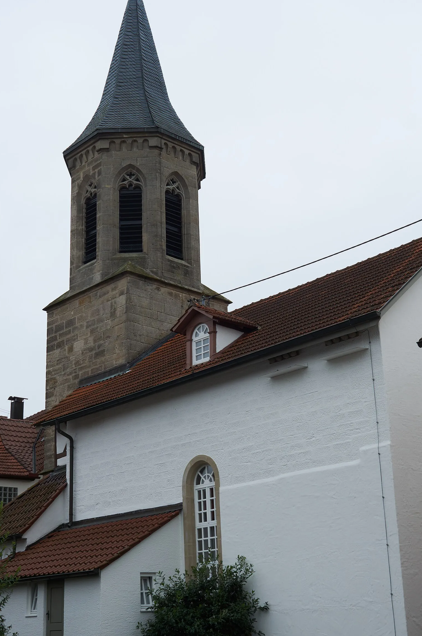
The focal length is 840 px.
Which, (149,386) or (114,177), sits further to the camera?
(114,177)

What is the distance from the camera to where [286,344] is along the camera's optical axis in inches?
642

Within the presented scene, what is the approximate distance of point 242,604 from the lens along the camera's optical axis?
15.9m

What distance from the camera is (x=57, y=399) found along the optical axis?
2693cm

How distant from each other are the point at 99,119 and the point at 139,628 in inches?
735

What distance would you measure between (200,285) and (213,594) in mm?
13873

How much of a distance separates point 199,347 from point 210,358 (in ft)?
3.08

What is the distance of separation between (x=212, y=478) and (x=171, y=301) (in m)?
9.66

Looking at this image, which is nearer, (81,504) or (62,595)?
(62,595)

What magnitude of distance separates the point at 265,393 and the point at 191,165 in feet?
46.9

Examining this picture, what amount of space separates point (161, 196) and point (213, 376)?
1117 centimetres

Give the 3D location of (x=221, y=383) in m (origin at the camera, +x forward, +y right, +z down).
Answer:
(18.23, 0.24, 1.42)

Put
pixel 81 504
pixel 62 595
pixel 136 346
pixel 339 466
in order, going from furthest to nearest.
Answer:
pixel 136 346
pixel 81 504
pixel 62 595
pixel 339 466

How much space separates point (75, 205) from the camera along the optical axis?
29.3m

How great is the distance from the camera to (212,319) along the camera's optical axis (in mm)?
19241

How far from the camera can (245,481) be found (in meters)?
17.1

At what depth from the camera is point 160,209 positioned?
27.9 meters

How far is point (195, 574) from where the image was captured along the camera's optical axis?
55.4ft

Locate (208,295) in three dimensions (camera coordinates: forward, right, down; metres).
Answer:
(28.12, -0.08, -0.74)

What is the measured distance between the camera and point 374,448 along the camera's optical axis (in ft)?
48.7

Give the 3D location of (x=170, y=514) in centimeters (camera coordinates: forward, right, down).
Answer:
(1840, -89, 430)

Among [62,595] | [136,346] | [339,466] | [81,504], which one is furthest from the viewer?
[136,346]
